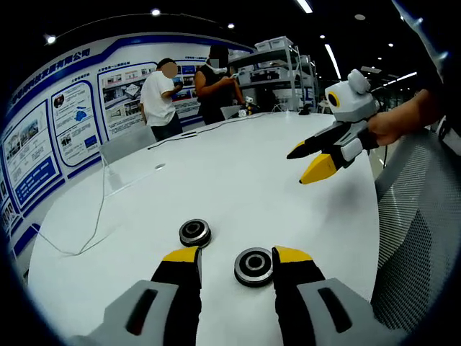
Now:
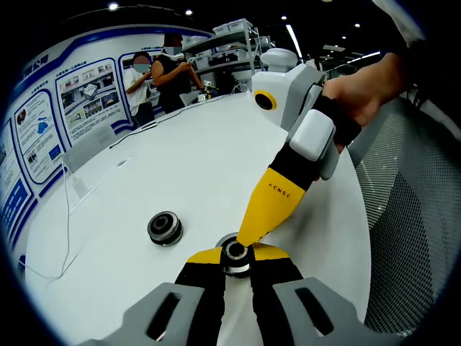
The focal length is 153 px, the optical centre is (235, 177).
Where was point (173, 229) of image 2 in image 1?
[203, 235]
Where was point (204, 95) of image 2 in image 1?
[244, 111]
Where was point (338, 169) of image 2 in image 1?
[363, 200]
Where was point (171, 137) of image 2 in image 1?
[211, 149]
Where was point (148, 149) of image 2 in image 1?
[187, 157]
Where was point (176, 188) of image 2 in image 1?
[210, 199]
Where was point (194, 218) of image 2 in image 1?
[224, 228]
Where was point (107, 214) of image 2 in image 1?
[140, 210]
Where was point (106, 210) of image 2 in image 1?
[140, 206]
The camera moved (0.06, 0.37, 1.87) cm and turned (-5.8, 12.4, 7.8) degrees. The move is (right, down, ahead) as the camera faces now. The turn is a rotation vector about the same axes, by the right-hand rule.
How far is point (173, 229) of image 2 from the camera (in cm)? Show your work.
In image 1: (203, 235)
Lens distortion: too large to triangulate
Depth ≈ 14.8 cm
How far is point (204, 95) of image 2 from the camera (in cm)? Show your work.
In image 1: (244, 111)
Lens distortion: too large to triangulate
Depth ≈ 135.9 cm
